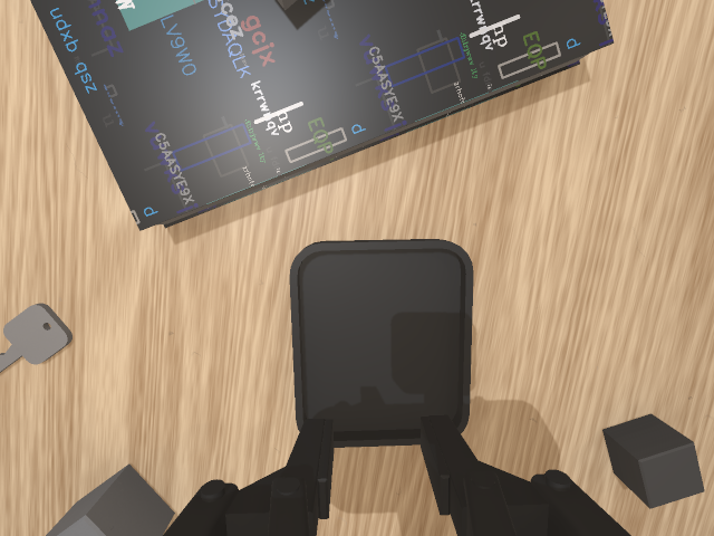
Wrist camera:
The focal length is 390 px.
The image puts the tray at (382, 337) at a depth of 20.4 cm.
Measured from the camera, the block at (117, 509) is 19.1 cm away.
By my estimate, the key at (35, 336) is 19.8 cm from the camera.
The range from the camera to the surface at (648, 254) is 20.4 cm.
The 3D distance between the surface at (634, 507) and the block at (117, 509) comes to 28.4 cm.
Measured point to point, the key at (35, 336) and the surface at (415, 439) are 20.3 cm apart.
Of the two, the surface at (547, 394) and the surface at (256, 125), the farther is the surface at (547, 394).
